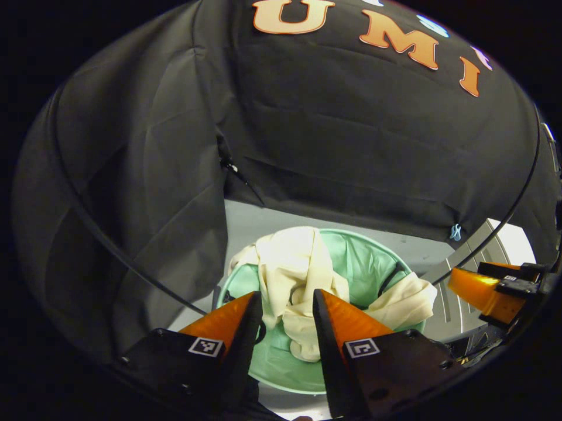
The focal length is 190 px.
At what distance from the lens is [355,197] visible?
967 millimetres

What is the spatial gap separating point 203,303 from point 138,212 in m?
0.548

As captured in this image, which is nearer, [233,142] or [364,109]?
[364,109]

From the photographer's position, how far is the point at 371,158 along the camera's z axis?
0.738 meters

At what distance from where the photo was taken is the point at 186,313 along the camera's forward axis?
2.101 ft

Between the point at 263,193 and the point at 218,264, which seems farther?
the point at 263,193

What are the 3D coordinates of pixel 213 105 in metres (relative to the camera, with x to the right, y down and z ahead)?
(-0.296, -0.513, 0.650)

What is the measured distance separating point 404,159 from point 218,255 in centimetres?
101.6

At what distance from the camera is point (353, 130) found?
0.650 meters

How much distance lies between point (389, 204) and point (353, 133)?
20.47 inches

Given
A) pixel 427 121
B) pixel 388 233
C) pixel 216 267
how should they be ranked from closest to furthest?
pixel 427 121
pixel 216 267
pixel 388 233

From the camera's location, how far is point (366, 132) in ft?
2.103

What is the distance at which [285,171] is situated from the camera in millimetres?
926

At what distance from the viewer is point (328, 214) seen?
111.7 cm

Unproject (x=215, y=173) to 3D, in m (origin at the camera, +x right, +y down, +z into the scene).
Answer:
(-0.304, -0.191, 0.811)

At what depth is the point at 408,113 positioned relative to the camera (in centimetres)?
50.6

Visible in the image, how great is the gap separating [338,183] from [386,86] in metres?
0.590

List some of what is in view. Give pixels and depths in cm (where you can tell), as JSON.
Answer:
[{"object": "cream-coloured cloth garment", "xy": [295, 274]}, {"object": "round mint-green plastic laundry hamper", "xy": [365, 264], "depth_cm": 36.0}]
